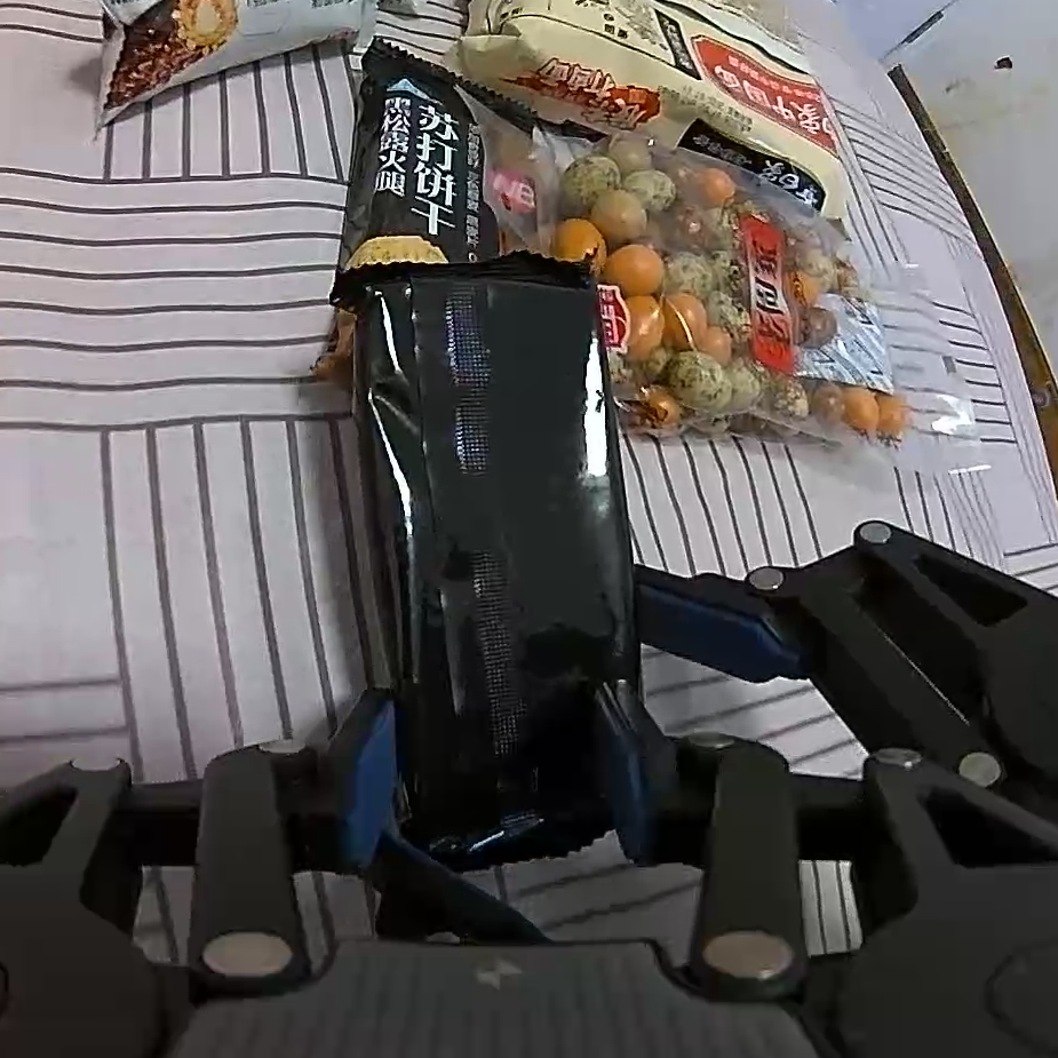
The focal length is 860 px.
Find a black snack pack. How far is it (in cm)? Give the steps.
Location: (484, 403)
Edges: (383, 571), (629, 545)
Apparent span = sqrt((629 - 383)**2 + (571 - 545)**2) = 247 px
Actual span ~ 4.7 cm
Depth = focal length * actual span / apparent span = 860 * 4.7 / 247 = 16.4 cm
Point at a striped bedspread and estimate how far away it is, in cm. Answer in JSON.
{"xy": [33, 501], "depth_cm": 16.1}
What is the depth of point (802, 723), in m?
0.233
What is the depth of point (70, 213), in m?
0.186
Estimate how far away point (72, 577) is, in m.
0.160
